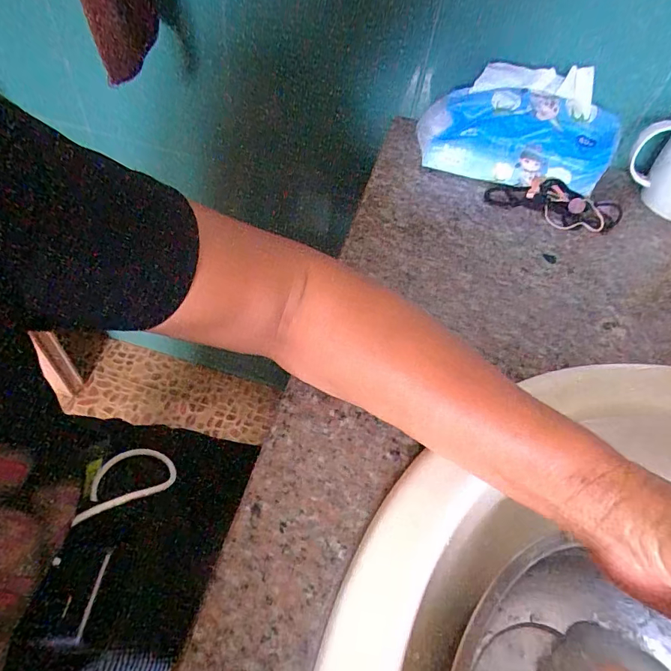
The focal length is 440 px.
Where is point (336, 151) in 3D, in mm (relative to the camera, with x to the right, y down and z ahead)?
(1, -156, 372)

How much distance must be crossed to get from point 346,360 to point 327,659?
15.6cm

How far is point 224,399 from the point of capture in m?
1.15

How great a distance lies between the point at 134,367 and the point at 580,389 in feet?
3.63

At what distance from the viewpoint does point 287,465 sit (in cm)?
27.9

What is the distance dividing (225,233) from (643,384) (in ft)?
1.02

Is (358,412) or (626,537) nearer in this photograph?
(626,537)

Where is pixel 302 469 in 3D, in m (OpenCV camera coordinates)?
(-0.021, 0.085, 0.277)

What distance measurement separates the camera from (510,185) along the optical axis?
478 mm

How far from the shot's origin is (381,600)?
0.767 feet

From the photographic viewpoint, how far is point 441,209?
1.494ft

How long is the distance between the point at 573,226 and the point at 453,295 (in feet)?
0.57

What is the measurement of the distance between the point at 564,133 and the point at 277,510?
45.6 centimetres

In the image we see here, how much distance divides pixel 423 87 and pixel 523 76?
0.14m

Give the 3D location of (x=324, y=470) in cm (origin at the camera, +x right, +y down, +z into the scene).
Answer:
(-0.8, 8.6, 27.8)

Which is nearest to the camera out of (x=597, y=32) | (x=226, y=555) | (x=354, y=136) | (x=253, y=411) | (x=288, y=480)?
(x=226, y=555)

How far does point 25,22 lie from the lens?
1.559 feet

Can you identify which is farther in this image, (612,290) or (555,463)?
(612,290)

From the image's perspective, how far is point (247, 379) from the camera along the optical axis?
118.5cm

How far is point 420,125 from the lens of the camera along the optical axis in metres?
0.51

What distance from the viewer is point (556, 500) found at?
21.9cm

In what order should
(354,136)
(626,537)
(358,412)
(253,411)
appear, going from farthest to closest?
(253,411) → (354,136) → (358,412) → (626,537)

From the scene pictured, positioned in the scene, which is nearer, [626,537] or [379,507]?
[626,537]
